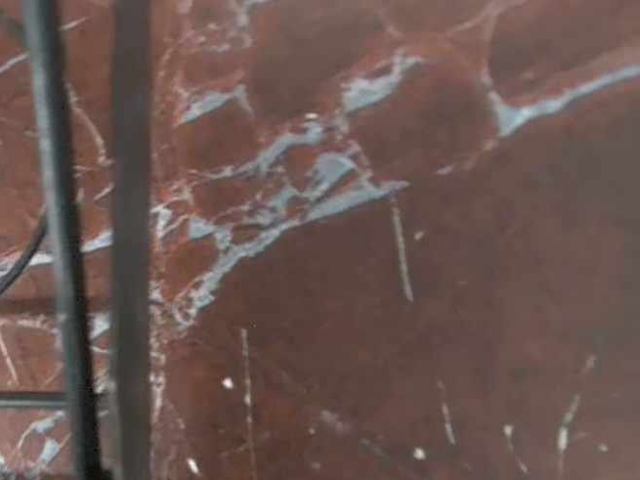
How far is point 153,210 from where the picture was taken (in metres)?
0.15

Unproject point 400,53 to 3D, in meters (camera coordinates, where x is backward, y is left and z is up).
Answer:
(-0.162, -0.015, 0.039)

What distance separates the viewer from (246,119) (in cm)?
15.5

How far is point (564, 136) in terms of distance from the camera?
16.6 centimetres

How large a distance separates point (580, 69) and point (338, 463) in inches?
3.66

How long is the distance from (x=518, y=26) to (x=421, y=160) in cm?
3.4

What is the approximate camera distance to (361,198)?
158 millimetres

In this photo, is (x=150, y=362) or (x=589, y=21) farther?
(x=589, y=21)

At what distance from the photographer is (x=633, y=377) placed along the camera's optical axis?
16.4 cm

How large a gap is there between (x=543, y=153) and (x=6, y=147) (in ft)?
0.39

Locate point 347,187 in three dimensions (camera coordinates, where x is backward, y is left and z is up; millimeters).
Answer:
(-158, -4, 11)

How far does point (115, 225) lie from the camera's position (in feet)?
0.48

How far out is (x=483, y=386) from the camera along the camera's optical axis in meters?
0.16

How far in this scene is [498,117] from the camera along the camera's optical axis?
0.539 ft
